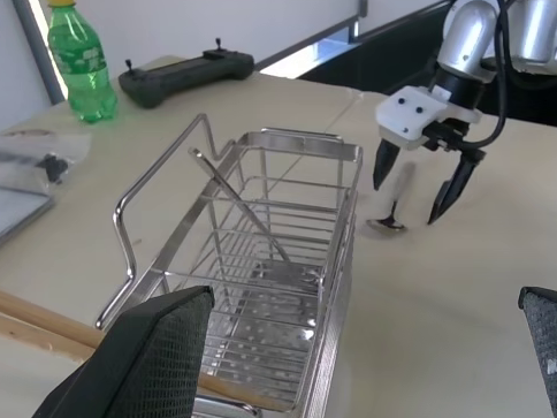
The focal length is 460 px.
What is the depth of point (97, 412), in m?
0.058
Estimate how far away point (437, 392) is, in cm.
31.4
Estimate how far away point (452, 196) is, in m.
0.424
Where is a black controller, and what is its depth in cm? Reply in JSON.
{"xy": [147, 88], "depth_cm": 65.6}
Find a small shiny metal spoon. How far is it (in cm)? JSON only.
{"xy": [388, 226], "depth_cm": 44.6}
